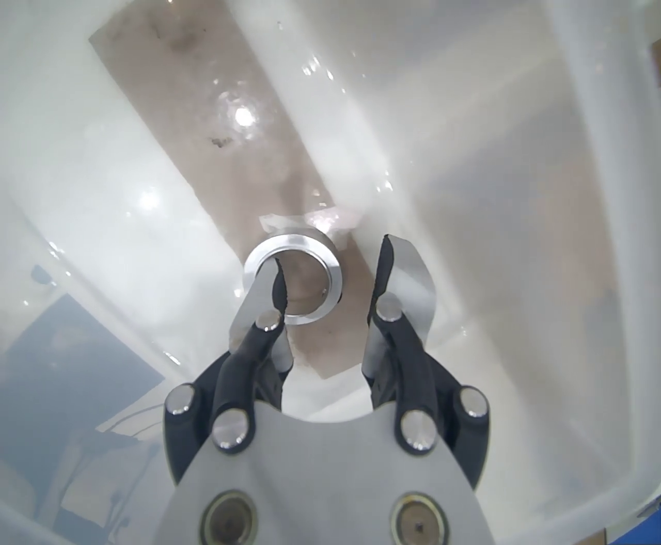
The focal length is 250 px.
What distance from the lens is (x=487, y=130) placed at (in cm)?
11.5

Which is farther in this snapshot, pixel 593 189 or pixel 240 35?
pixel 593 189

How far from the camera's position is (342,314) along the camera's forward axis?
145mm

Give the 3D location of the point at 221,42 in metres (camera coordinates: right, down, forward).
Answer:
(-0.045, -0.091, 0.096)

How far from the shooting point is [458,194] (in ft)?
0.407

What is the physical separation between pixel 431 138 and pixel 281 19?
8.1 centimetres

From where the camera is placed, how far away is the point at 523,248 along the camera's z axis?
13.7 centimetres

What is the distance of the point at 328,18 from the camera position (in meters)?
0.094

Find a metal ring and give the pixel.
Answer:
(293,282)

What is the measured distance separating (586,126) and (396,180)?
10.2cm

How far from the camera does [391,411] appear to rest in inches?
2.44

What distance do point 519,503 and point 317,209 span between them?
39.3 centimetres

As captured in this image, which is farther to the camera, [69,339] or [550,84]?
[69,339]

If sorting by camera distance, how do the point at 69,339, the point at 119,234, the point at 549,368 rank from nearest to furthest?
the point at 119,234, the point at 69,339, the point at 549,368

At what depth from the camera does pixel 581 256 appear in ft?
0.460

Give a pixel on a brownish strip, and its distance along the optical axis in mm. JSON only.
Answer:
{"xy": [195, 102], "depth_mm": 103}

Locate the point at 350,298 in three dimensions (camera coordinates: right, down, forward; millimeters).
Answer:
(12, 20, 142)

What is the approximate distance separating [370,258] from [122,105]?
136 millimetres

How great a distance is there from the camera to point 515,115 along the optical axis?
0.370 feet
